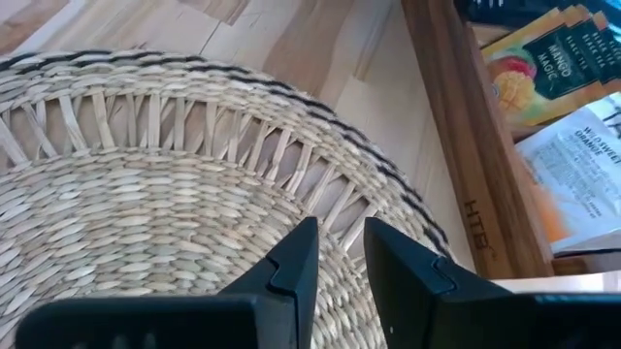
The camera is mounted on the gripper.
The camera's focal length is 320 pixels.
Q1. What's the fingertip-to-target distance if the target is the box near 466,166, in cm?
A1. 12.9

